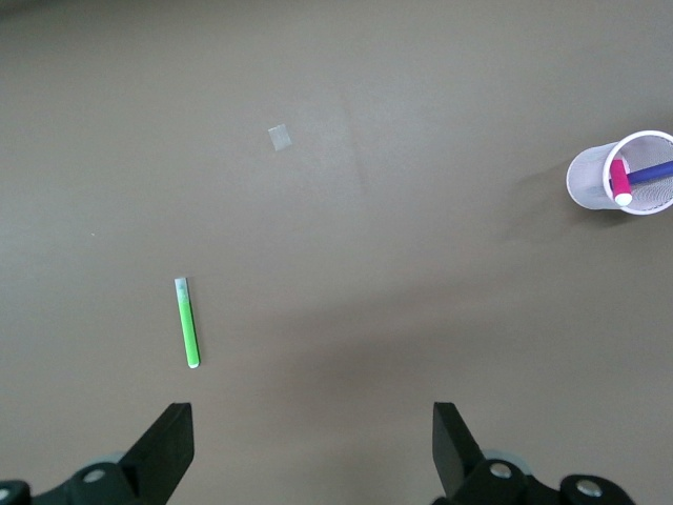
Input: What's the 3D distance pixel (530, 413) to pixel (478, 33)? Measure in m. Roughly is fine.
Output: Approximately 0.52 m
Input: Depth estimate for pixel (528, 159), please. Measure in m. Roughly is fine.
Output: Approximately 0.54 m
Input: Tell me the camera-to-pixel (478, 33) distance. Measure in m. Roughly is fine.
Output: Approximately 0.52 m
